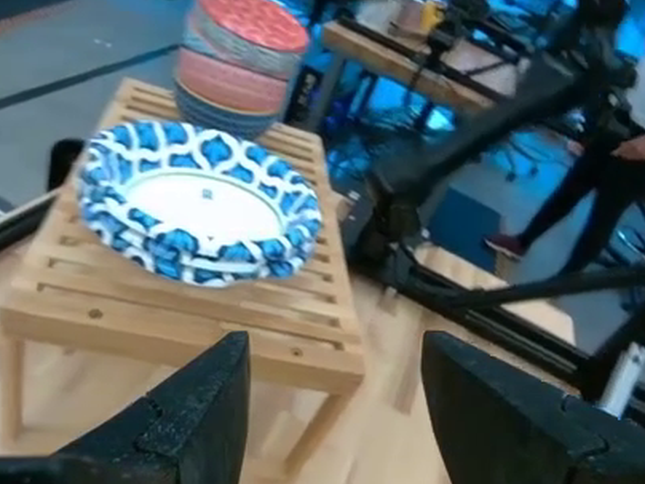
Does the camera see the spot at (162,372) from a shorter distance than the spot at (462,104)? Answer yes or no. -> yes
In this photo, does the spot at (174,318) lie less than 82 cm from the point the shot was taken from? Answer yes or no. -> yes
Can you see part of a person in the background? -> Yes, a person's legs.
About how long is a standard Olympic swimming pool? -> About 50 metres
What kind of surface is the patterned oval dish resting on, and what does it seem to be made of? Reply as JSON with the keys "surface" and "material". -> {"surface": "slatted stool or small table", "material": "wood"}
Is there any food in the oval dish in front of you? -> No, the oval dish is empty.
